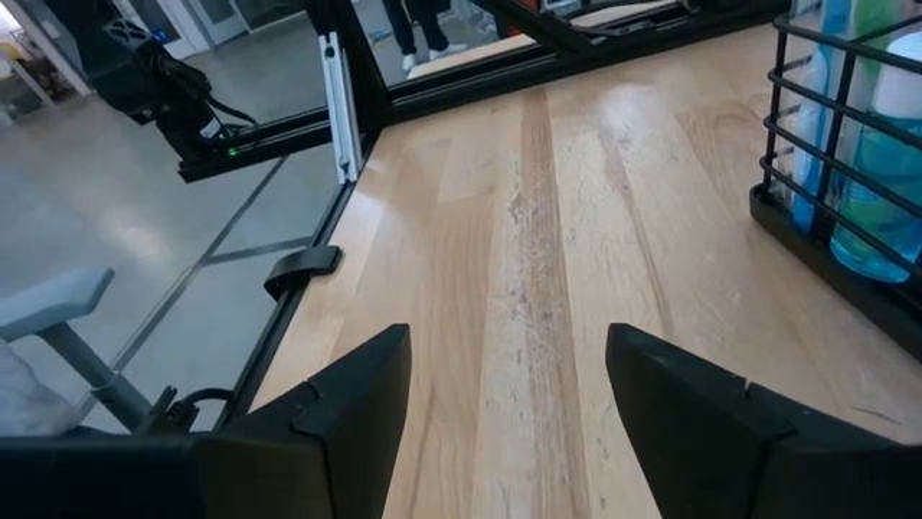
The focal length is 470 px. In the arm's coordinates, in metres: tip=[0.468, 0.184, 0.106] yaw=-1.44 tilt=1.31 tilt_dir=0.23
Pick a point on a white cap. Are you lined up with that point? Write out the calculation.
White cap: pixel (898, 95)
Going straight down, the gripper lands: below the image
Gap right in the image ≈ 0.137 m
Gap up in the image ≈ 0.079 m
Image right, in the arm's axes = (cos(yaw), sin(yaw)) = (cos(-1.44), sin(-1.44)) = (0.130, -0.991)
Image up, in the arm's axes = (-sin(yaw), cos(yaw)) = (0.991, 0.130)
Move = gap right × image right + gap up × image up = 0.137 × (0.130, -0.991) + 0.079 × (0.991, 0.130) = (0.096, -0.125) m
New position = tip + move = (0.468, 0.184) + (0.096, -0.125) = (0.564, 0.059) m
Distance to move = √(0.096² + (-0.125)²) = 0.158 m
Lined up (within 0.02 m)? 0.158 ≥ 0.02, so no
